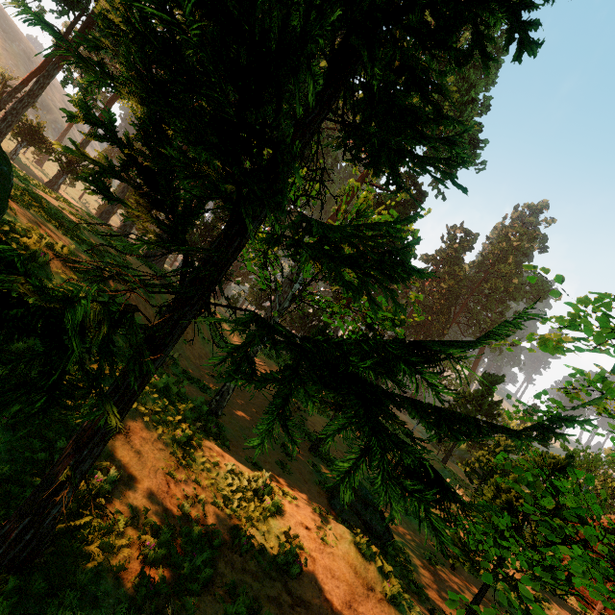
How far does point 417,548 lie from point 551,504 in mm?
11210

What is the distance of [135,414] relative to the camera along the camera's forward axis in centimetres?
791

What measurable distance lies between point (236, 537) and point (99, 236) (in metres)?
15.8

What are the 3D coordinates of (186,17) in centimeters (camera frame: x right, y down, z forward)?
(-85, -205, 218)

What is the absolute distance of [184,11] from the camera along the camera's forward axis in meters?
2.10

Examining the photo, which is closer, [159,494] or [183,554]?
[183,554]

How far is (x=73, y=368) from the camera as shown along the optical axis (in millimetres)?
7098

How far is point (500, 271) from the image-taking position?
5469 cm

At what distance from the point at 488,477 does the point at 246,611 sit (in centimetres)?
2252

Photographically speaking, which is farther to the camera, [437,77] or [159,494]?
[159,494]

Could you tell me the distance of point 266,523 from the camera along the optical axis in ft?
25.6

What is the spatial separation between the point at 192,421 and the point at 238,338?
18606 millimetres

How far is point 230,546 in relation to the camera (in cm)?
664

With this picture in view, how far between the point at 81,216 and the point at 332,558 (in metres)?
19.2

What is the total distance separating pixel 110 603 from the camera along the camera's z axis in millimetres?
4504

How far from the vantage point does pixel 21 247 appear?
303 inches

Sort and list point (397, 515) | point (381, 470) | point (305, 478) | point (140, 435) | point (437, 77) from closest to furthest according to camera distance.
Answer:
point (397, 515)
point (381, 470)
point (437, 77)
point (140, 435)
point (305, 478)

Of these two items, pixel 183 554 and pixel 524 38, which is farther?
pixel 183 554

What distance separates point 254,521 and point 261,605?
188 cm

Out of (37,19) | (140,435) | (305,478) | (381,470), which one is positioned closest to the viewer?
(381,470)

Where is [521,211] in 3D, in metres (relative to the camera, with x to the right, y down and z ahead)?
(48.85, -21.84, 70.25)

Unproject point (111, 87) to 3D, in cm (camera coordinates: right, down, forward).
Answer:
(-271, -304, 426)

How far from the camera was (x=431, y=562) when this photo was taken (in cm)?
1209
